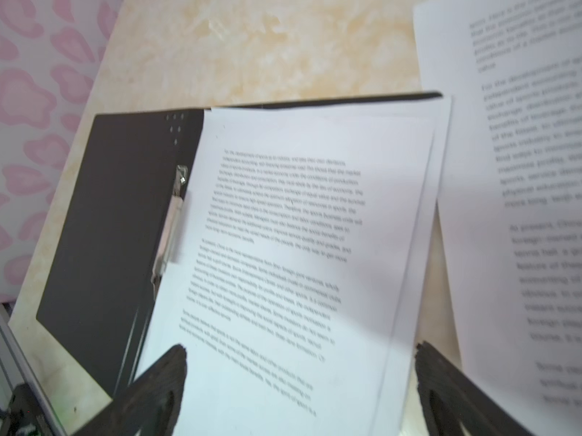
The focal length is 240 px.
1. Would moving the gripper 7.3 cm in its pointing direction leave it still before the metal clip at (172,226)? Return a boolean.
true
2. what sideways move puts the gripper in line with the metal clip at (172,226)?
left: 11.5 cm
